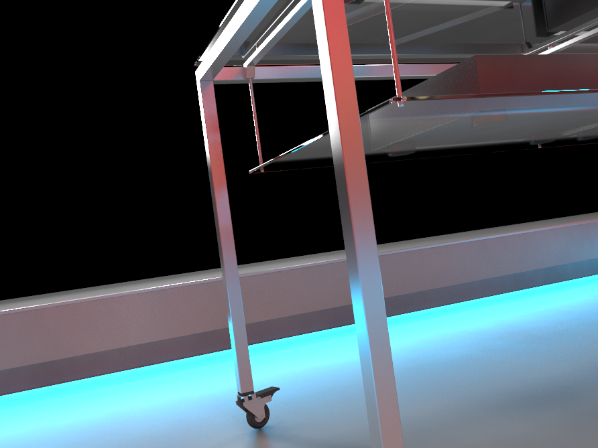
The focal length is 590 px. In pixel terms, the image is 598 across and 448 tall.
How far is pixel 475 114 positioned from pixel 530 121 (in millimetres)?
185

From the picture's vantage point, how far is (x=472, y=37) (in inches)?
45.6

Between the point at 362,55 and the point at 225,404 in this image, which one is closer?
the point at 362,55

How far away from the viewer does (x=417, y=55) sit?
4.07 feet

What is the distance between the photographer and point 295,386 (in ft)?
4.53

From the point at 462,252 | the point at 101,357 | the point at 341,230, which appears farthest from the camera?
the point at 341,230

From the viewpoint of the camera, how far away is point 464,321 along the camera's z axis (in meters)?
1.91

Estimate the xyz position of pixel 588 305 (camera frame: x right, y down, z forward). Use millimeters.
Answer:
(930, 262, 1897)

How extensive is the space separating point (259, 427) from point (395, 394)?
22.1 inches

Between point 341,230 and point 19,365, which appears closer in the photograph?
point 19,365

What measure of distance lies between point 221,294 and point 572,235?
1.42 meters

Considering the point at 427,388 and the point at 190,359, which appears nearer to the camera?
the point at 427,388

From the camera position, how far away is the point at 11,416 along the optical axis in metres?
1.45

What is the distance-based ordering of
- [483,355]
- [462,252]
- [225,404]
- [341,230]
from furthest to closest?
[341,230], [462,252], [483,355], [225,404]

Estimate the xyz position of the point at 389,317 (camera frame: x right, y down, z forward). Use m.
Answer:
(0.33, 0.35, 2.19)

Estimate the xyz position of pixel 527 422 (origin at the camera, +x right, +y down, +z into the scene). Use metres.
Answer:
(0.37, 0.32, 0.95)

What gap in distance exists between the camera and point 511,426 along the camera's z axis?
3.09ft

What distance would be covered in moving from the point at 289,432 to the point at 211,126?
57 cm

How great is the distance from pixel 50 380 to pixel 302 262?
0.88m

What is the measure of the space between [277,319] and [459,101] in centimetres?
148

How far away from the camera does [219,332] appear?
1979mm

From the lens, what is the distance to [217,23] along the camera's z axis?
2679mm

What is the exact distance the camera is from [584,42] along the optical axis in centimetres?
131
